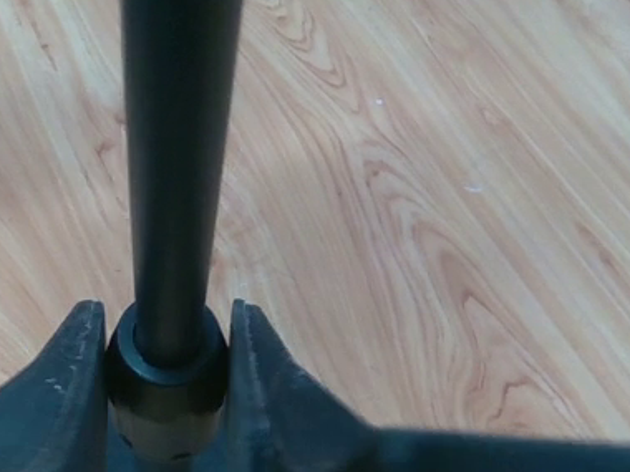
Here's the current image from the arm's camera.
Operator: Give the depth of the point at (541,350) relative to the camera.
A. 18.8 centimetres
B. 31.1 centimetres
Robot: B.
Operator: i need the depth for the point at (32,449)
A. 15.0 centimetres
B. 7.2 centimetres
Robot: B.
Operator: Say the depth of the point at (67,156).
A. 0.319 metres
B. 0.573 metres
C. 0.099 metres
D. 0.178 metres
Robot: A.
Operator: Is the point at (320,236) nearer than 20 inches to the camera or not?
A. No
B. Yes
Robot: B.
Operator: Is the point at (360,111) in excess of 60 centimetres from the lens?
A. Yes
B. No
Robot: B.
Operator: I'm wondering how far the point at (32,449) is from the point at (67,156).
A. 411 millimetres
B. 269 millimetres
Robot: B.
